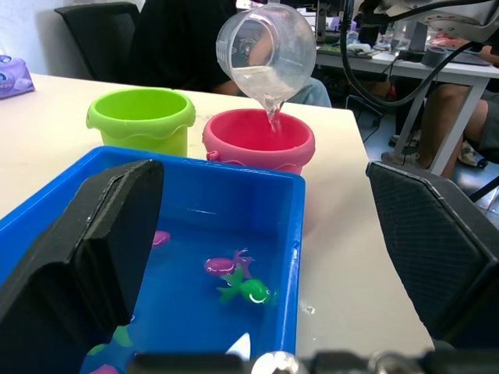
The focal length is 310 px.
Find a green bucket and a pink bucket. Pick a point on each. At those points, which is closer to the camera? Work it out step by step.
Green bucket: at (150, 111), depth ≈ 39.6 cm
Pink bucket: at (239, 136), depth ≈ 35.6 cm
Comparison: 35.6 < 39.6
Closer: pink bucket
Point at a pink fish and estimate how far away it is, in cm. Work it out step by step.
Pixel: (215, 266)
Edge pixels: (205, 263), (249, 263)
Span in pixels = 249 − 205 = 44 px
True span ≈ 3.6 cm
Distance from the camera = focal length × true span ÷ span in pixels = 310 × 3.6 ÷ 44 = 25.4 cm
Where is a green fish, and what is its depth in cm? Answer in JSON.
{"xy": [253, 290], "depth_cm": 22.1}
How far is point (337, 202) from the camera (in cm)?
37.0
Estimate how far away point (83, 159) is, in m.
0.27
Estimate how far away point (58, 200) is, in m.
0.24
